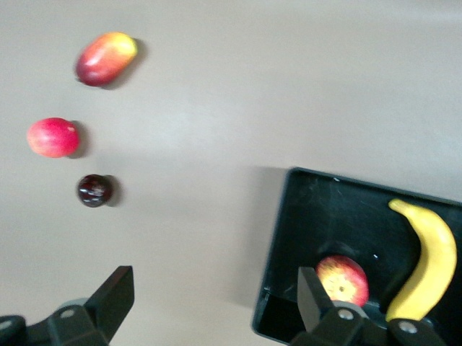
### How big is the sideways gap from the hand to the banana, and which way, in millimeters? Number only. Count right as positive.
284

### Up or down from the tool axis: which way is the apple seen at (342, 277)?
down

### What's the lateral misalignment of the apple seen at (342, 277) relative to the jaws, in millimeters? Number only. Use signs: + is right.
164

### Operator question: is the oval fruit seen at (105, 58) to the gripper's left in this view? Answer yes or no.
Yes.

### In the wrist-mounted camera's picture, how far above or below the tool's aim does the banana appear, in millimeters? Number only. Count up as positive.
-115

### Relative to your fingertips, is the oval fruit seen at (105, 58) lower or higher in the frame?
Higher.

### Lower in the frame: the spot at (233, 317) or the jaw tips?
The spot at (233, 317).

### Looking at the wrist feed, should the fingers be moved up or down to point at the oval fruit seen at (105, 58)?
up

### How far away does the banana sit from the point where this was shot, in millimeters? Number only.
394

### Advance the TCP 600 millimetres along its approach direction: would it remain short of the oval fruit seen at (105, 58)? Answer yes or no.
No.

